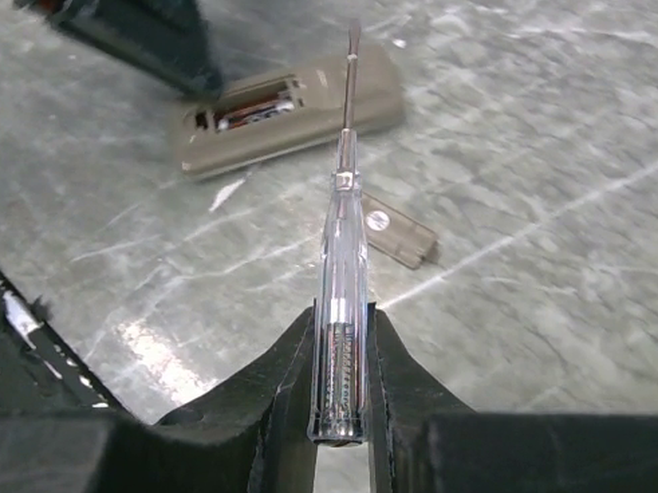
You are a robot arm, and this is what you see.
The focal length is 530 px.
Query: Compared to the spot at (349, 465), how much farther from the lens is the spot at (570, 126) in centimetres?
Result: 4.2 cm
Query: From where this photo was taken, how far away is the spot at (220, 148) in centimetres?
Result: 28.8 cm
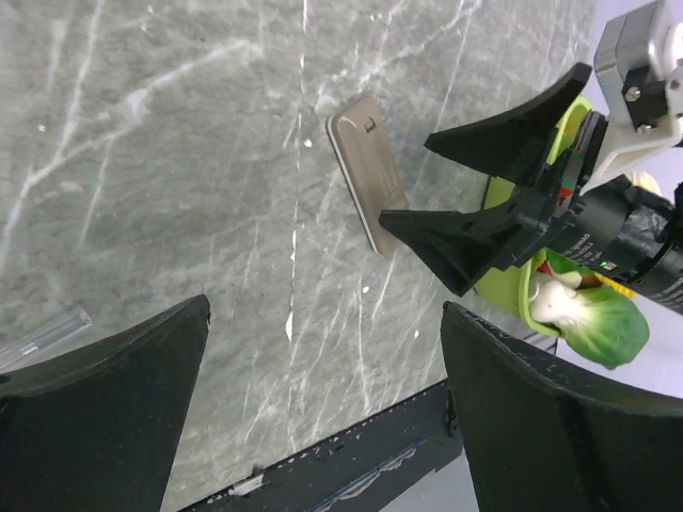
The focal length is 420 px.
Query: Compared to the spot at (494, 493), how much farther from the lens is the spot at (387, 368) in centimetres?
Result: 33.2 cm
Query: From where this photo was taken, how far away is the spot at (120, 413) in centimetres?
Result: 9.0 cm
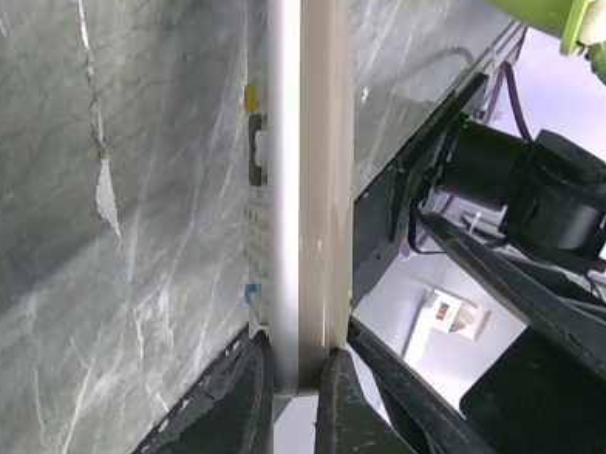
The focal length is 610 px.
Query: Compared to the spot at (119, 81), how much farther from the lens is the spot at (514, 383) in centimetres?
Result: 5.0 cm
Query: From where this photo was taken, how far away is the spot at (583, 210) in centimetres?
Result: 43.0 cm
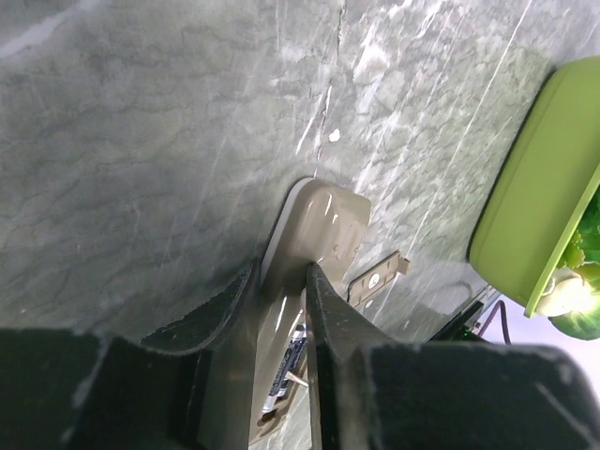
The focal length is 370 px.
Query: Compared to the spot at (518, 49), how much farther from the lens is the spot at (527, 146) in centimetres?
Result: 7.5 cm
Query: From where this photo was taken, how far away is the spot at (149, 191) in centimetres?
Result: 10.6 cm
